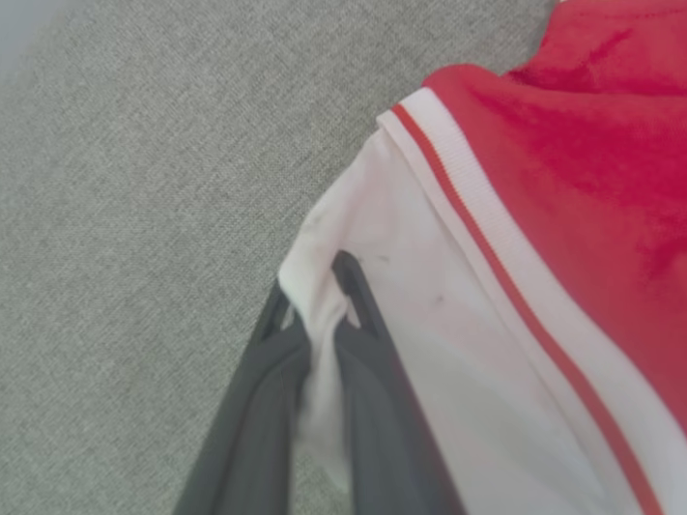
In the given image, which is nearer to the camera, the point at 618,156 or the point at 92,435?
the point at 618,156

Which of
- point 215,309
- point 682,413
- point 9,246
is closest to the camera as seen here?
point 682,413

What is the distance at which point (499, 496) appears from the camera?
0.121 metres

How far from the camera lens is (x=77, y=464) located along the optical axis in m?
0.167

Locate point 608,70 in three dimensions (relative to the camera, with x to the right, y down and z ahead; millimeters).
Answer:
(75, -53, 130)

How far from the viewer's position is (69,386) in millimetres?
171

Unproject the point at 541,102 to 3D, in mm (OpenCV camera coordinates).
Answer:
(55, -43, 128)

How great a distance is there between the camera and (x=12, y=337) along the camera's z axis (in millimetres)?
180

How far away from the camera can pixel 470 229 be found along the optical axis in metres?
0.129

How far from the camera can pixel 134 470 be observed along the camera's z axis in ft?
0.528

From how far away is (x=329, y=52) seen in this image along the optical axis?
159mm

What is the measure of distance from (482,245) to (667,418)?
0.060 metres

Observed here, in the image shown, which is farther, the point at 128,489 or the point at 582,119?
the point at 128,489

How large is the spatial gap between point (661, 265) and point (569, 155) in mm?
36

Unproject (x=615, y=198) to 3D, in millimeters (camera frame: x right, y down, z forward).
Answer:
(72, -16, 123)

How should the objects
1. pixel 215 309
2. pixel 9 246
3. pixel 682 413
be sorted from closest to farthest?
pixel 682 413 → pixel 215 309 → pixel 9 246

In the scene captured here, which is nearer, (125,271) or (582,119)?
(582,119)

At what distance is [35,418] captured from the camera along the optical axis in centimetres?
17.3

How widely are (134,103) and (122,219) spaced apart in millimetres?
46

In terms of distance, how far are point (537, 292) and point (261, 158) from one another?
97 mm

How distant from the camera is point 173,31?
7.03 inches

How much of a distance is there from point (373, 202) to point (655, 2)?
3.95 inches

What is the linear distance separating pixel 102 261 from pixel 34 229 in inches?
1.49
